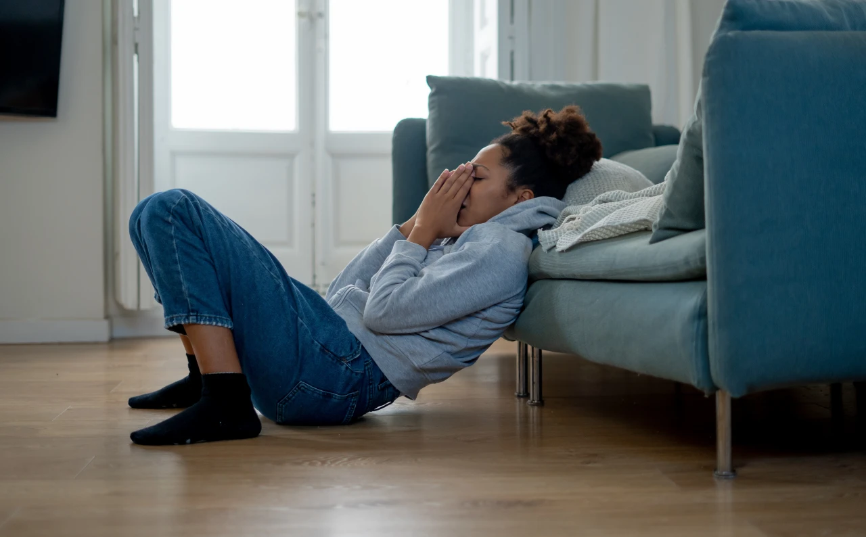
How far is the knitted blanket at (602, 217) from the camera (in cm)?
143.0
